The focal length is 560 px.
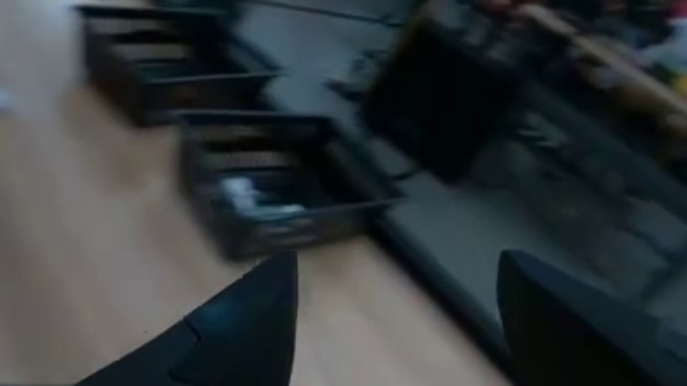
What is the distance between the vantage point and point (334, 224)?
40.4 centimetres

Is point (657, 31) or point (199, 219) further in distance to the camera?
point (657, 31)

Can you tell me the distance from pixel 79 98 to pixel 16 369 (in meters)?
0.25

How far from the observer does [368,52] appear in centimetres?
333.7

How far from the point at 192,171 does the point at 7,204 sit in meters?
0.11

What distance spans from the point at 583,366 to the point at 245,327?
0.05m

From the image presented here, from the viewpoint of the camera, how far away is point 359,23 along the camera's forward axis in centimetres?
391.8

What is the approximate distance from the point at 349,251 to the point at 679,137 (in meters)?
2.45

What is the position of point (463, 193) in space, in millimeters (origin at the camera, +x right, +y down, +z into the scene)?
(551, 2, 2545)

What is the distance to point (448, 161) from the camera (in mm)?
2508

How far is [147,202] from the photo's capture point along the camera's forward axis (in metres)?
0.38

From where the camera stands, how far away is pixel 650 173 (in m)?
2.36

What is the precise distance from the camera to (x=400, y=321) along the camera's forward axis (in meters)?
0.40

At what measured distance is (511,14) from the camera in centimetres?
273.4

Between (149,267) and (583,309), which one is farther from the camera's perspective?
(149,267)

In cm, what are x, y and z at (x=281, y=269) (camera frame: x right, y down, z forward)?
(-1.1, 1.3, 9.5)

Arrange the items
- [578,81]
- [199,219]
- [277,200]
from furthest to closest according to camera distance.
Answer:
[578,81] → [277,200] → [199,219]

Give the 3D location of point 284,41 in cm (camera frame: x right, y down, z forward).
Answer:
(-32.1, -82.2, 298.8)

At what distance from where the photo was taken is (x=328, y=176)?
0.48m

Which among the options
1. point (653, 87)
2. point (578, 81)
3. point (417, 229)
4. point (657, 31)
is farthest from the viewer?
point (657, 31)

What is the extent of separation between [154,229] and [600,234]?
297.1cm

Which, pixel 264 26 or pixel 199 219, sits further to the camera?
pixel 264 26

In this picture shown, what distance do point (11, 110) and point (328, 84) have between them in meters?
2.48
